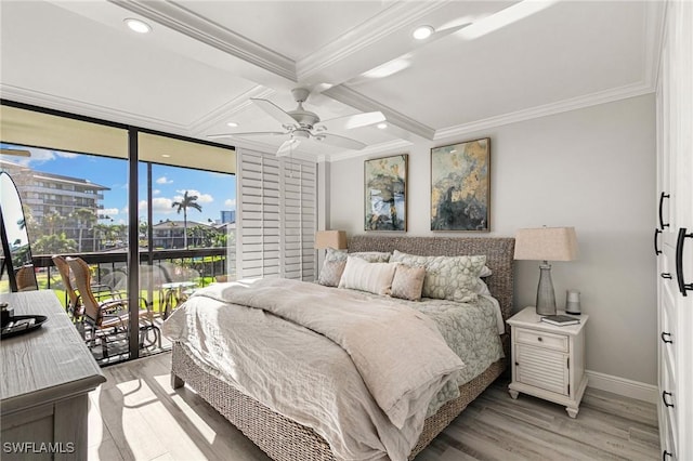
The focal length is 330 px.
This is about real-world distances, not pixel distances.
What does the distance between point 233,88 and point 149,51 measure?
67 centimetres

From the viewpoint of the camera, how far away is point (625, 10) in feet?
5.94

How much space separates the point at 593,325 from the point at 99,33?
4.30 meters

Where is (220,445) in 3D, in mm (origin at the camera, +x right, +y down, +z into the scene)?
(-828, 1410, 2188)

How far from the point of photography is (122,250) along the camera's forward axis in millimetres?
3785

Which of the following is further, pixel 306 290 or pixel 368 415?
pixel 306 290

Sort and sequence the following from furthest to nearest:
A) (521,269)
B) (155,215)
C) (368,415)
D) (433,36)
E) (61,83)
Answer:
1. (155,215)
2. (521,269)
3. (61,83)
4. (433,36)
5. (368,415)

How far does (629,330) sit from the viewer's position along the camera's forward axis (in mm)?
2764

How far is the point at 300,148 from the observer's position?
4770mm

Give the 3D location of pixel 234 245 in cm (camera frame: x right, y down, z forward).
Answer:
(-147, 19, 438)

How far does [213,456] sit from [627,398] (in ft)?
10.5

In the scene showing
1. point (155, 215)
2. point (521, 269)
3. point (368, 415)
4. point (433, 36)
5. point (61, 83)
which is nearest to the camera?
point (368, 415)

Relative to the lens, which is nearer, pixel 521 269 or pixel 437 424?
pixel 437 424

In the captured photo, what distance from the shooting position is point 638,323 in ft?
8.94

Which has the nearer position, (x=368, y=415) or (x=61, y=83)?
(x=368, y=415)

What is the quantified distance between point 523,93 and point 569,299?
184 cm

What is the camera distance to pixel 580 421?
246 cm

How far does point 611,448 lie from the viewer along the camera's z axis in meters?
2.15

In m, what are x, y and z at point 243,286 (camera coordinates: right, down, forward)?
(-0.90, 0.49, 2.90)

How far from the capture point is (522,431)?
234 centimetres

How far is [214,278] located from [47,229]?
6.05 ft

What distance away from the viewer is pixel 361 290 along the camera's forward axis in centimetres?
336

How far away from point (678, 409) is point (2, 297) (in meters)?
3.11
